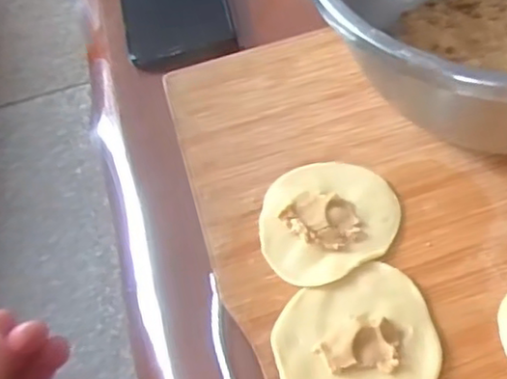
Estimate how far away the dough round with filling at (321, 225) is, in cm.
36.7
